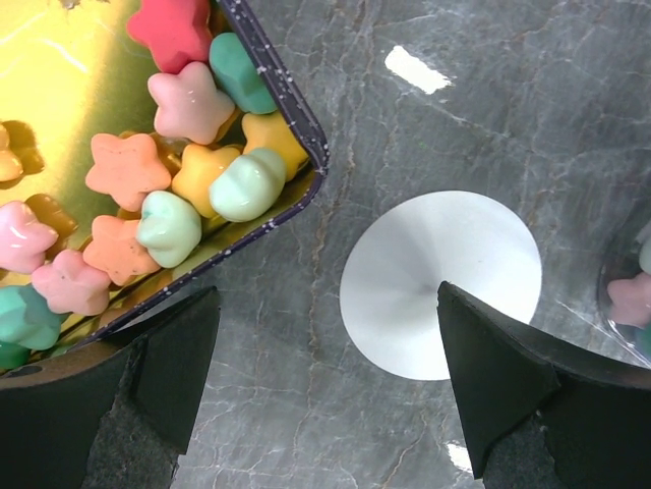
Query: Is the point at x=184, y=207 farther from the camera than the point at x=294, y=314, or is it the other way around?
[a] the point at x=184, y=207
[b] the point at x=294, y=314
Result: b
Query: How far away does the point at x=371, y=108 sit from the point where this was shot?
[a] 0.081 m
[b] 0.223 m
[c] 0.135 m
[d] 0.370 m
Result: c
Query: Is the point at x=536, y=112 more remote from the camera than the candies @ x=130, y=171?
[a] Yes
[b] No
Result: a
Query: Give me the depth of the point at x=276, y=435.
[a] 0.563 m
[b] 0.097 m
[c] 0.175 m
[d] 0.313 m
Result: c
